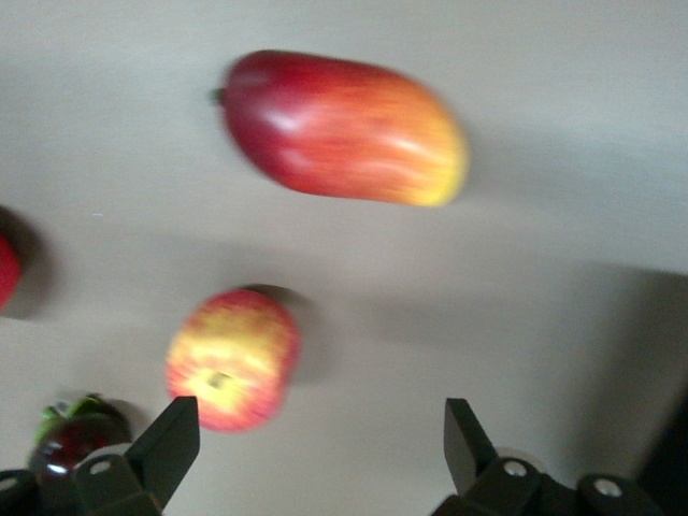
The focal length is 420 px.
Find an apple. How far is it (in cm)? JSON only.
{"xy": [231, 358], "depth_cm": 20.9}
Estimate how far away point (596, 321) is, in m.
0.256
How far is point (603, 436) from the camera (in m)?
0.282
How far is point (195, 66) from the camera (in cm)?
22.4
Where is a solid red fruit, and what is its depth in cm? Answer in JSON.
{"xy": [5, 270], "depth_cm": 24.6}
